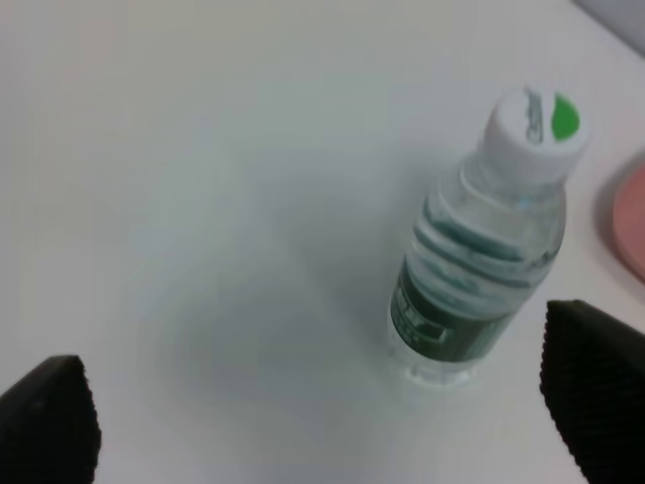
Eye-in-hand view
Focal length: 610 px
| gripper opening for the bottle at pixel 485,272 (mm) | 56 |
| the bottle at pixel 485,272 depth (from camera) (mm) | 240 |
